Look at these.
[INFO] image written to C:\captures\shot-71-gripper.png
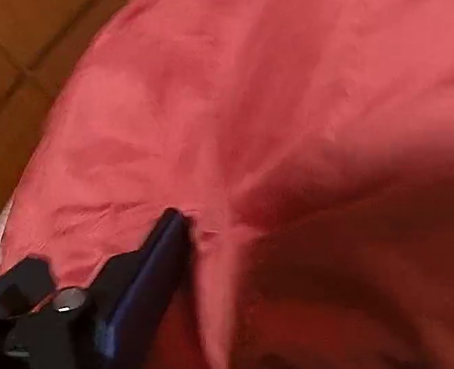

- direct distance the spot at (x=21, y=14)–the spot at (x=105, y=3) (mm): 285
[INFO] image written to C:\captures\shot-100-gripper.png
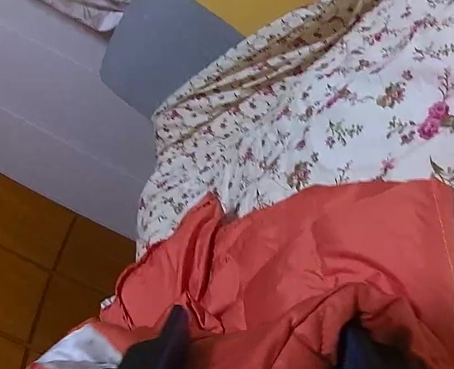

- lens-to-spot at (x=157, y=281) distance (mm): 314
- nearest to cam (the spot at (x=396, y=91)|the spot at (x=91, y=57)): spot at (x=396, y=91)
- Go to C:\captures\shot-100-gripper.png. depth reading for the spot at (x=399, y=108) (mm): 237
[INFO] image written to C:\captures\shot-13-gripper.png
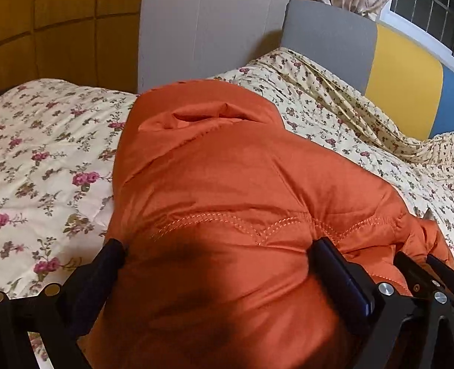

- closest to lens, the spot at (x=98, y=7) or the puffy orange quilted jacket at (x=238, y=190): puffy orange quilted jacket at (x=238, y=190)
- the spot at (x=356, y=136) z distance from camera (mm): 783
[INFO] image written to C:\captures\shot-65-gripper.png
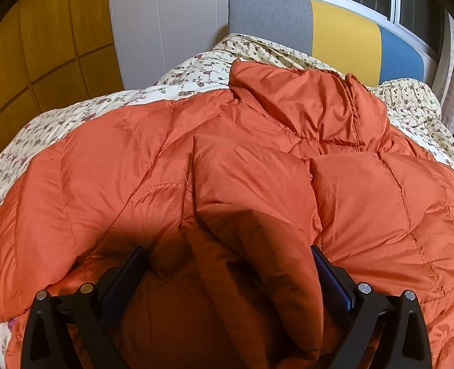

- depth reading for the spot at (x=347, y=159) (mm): 137
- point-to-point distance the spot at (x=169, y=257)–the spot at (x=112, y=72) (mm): 1642
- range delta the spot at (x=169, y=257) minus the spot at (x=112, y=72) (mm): -1023
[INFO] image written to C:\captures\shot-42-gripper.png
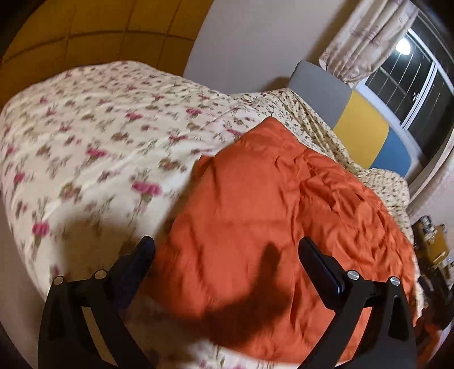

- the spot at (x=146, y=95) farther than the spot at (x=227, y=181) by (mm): 184
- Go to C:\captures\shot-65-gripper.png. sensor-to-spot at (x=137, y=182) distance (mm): 121
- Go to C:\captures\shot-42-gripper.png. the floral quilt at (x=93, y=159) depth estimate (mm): 163
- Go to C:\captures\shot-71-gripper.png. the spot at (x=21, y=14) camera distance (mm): 1108
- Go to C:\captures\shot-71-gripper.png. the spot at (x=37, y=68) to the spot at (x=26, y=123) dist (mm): 169
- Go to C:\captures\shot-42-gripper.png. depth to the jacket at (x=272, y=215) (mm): 134
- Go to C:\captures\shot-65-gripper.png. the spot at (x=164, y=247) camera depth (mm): 101
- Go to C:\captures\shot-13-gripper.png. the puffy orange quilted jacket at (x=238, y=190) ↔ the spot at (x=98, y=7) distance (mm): 1377
